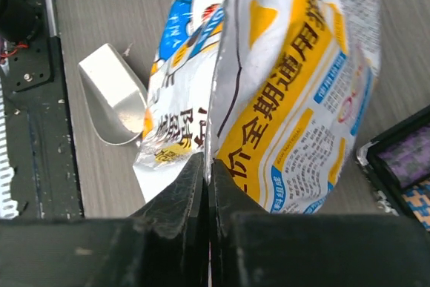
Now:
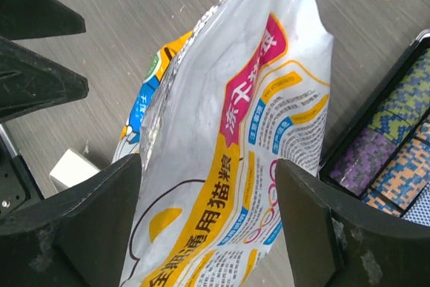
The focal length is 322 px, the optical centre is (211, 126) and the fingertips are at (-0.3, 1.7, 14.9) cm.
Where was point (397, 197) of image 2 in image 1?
out of view
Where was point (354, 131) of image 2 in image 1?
[421, 121]
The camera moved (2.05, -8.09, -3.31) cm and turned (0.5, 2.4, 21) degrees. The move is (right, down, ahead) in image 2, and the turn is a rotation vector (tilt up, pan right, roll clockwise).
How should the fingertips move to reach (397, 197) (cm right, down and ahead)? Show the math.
Same point in image 1: out of view, so can't triangulate
Depth by eye: about 32.4 cm
Right of the camera: about 18.9 cm
Down from the camera: about 7.3 cm
From the fingertips = (right, down, depth) - fingertips = (18.9, 7.3, 32.4) - (-0.3, 1.7, 14.9) = (19.2, 5.6, 17.5) cm
Between the fingers? no
